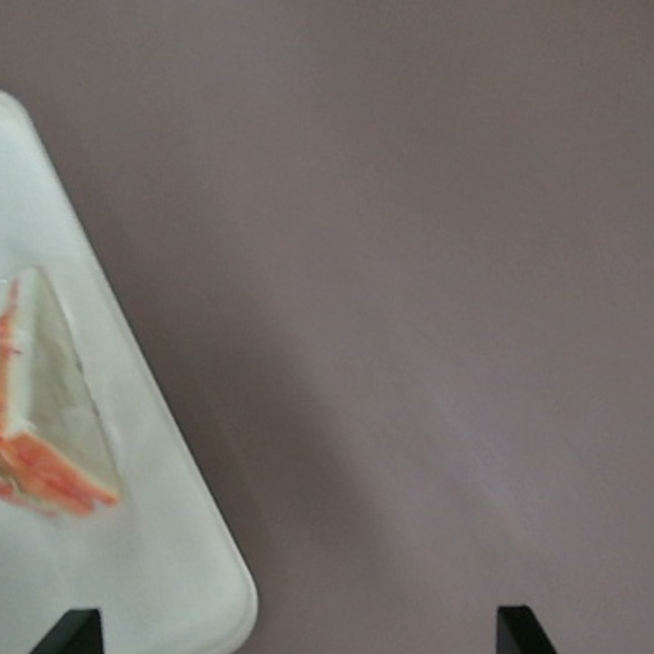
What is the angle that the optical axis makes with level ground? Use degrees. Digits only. 83
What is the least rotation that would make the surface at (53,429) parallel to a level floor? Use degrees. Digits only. 84
